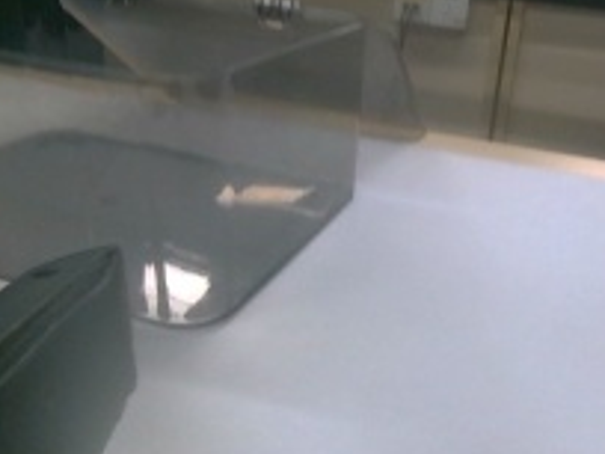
I need to know if the surface at (173,194) is closer than 400mm to the camera.
Options: Yes | No
Yes
I need to know if the surface at (220,215) is closer than 100mm to the camera.
Options: Yes | No
No
I need to know if the surface at (538,452) is closer than 300mm to the camera.
Options: No | Yes
Yes
I need to know if the surface at (146,452) is closer than 120mm to the camera.
Options: No | Yes
No
I need to know if the surface at (140,60) is closer than 500mm to the camera.
Options: No | Yes
Yes
I need to know if the surface at (22,378) is closer than 100mm to the camera.
Options: No | Yes
Yes
